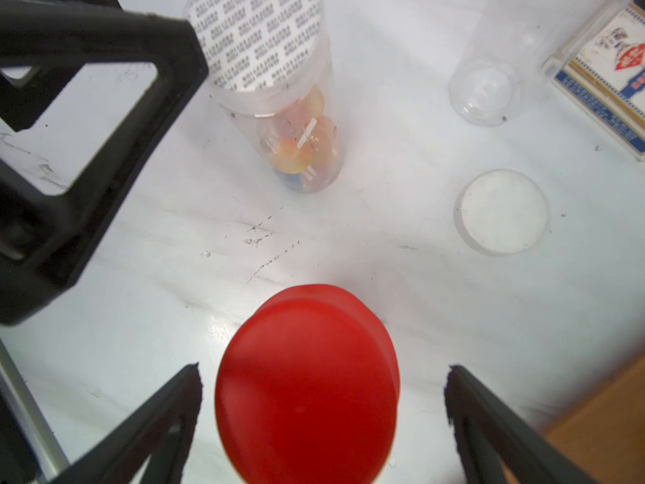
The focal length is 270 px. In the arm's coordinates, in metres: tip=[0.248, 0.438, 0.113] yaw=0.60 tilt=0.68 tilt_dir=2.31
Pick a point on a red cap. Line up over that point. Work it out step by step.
Red cap: at (306, 393)
Spot straight below the gripper: (325, 386)
Offset right in the image ≈ -0.005 m
Offset up in the image ≈ 0.000 m
Image right, in the arm's axes = (cos(yaw), sin(yaw)) = (cos(0.60), sin(0.60)) = (0.825, 0.565)
Image up, in the arm's axes = (-sin(yaw), cos(yaw)) = (-0.565, 0.825)
Move = offset right · image right + offset up · image up = -0.005 · (0.825, 0.565) + 0.000 · (-0.565, 0.825) = (-0.004, -0.003) m
Target = tip + move = (0.248, 0.438) + (-0.004, -0.003) = (0.244, 0.435) m
Distance to move = √((-0.004)² + (-0.003)²) = 0.005 m
Lined up to begin with (within 0.02 m)? 0.005 < 0.02, so yes
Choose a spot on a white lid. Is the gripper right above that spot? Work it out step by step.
White lid: at (502, 211)
Spot straight below the gripper: (325, 386)
Offset right in the image ≈ 0.111 m
Offset up in the image ≈ 0.082 m
Image right, in the arm's axes = (cos(yaw), sin(yaw)) = (cos(0.60), sin(0.60)) = (0.825, 0.565)
Image up, in the arm's axes = (-sin(yaw), cos(yaw)) = (-0.565, 0.825)
Move = offset right · image right + offset up · image up = 0.111 · (0.825, 0.565) + 0.082 · (-0.565, 0.825) = (0.045, 0.130) m
Target = tip + move = (0.248, 0.438) + (0.045, 0.130) = (0.293, 0.568) m
Distance to move = √(0.045² + 0.130²) = 0.138 m
Lined up (within 0.02 m)? 0.138 ≥ 0.02, so no
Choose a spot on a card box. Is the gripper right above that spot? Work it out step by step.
Card box: at (631, 71)
Spot straight below the gripper: (325, 386)
Offset right in the image ≈ 0.196 m
Offset up in the image ≈ 0.166 m
Image right, in the arm's axes = (cos(yaw), sin(yaw)) = (cos(0.60), sin(0.60)) = (0.825, 0.565)
Image up, in the arm's axes = (-sin(yaw), cos(yaw)) = (-0.565, 0.825)
Move = offset right · image right + offset up · image up = 0.196 · (0.825, 0.565) + 0.166 · (-0.565, 0.825) = (0.068, 0.248) m
Target = tip + move = (0.248, 0.438) + (0.068, 0.248) = (0.316, 0.686) m
Distance to move = √(0.068² + 0.248²) = 0.257 m
Lined up (within 0.02 m)? 0.257 ≥ 0.02, so no
